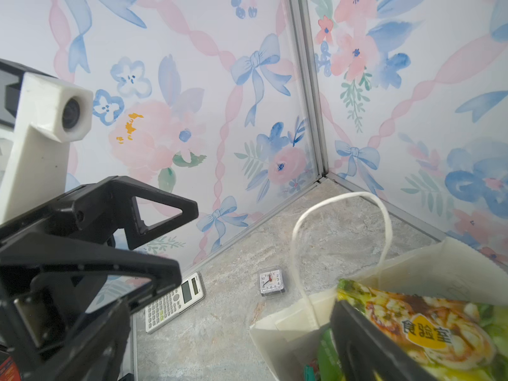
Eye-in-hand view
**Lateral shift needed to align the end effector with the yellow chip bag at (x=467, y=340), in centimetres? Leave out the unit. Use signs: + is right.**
18.5

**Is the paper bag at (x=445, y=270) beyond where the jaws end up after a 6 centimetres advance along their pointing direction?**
yes

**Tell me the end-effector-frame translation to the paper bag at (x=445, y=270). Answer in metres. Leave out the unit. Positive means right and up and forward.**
(0.210, -0.070, 0.088)

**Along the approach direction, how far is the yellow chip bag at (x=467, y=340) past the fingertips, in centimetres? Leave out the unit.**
3.6

